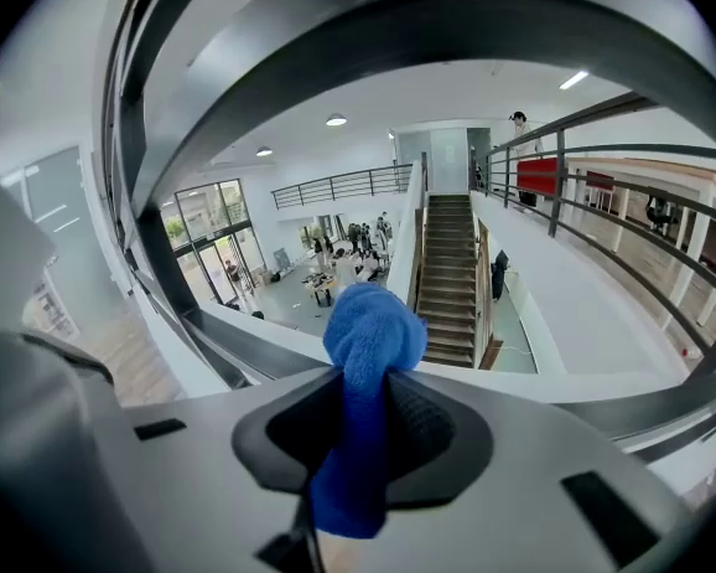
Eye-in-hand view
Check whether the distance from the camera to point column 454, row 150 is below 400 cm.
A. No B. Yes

A

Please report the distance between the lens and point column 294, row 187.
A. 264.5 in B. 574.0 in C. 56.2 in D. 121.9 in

A

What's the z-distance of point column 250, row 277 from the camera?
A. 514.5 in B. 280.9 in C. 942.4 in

B

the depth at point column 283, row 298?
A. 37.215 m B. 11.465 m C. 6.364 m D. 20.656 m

C

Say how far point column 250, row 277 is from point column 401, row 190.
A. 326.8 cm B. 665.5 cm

B

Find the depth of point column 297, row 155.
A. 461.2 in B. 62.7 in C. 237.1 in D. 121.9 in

C

